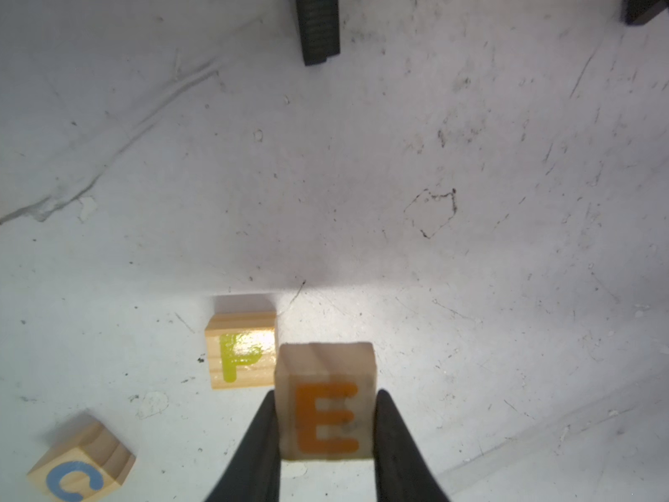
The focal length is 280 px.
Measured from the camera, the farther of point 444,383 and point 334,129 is point 444,383.
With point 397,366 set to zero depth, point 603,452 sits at 3.8 centimetres.
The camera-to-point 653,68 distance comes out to 12.9 centimetres.
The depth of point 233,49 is 10.7 centimetres.
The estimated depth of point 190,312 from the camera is 13.2 centimetres.
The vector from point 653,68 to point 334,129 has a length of 14.8 centimetres.
